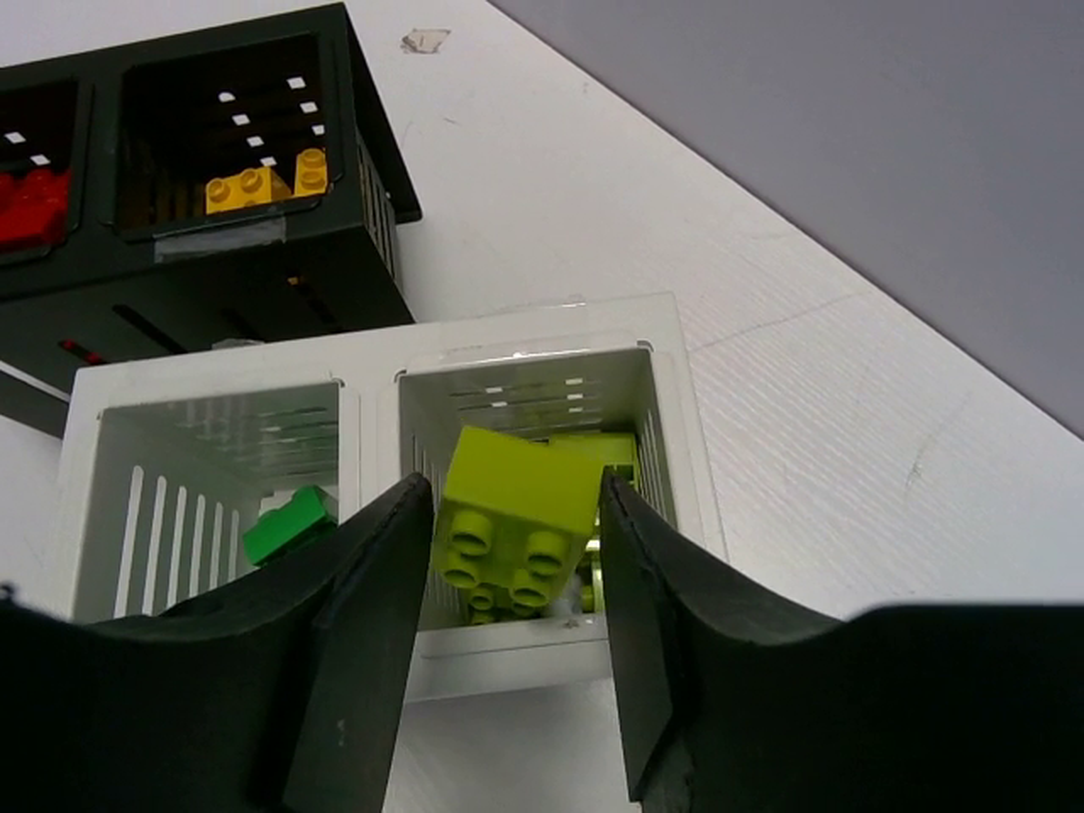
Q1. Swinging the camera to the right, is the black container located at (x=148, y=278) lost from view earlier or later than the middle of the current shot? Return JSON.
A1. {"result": "earlier"}

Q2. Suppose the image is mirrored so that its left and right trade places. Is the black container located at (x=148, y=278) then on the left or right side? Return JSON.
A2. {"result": "right"}

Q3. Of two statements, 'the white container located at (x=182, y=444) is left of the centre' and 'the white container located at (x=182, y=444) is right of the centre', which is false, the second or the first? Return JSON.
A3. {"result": "the second"}

